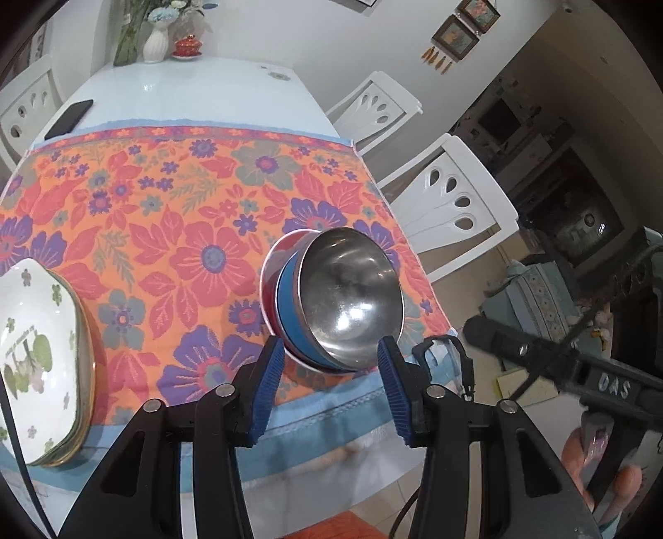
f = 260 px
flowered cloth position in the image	[174, 232]
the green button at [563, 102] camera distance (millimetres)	Green button not found
